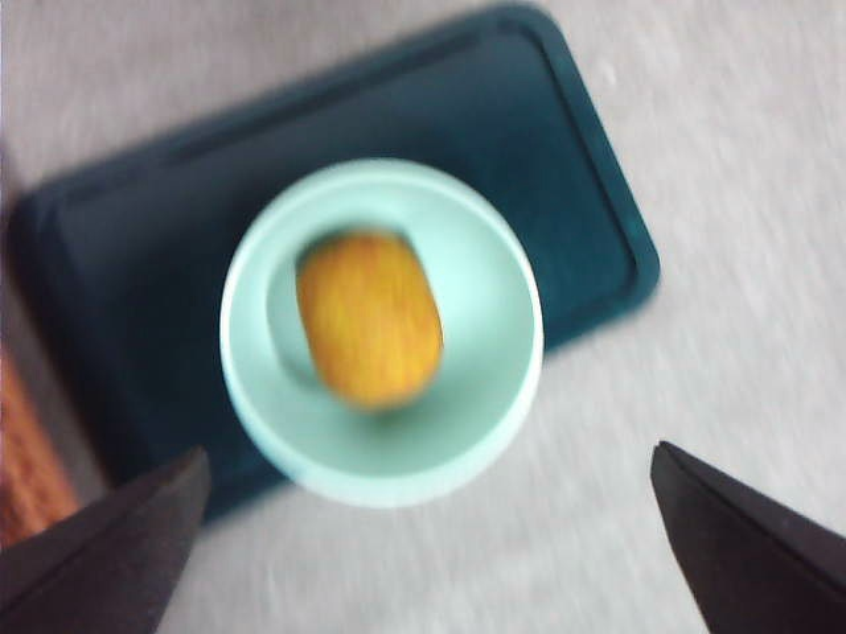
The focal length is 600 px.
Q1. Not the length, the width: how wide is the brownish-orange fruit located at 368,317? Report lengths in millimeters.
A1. 56 mm

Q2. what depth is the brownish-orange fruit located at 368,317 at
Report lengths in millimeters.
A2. 239 mm

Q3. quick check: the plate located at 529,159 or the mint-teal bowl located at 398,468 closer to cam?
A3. The mint-teal bowl

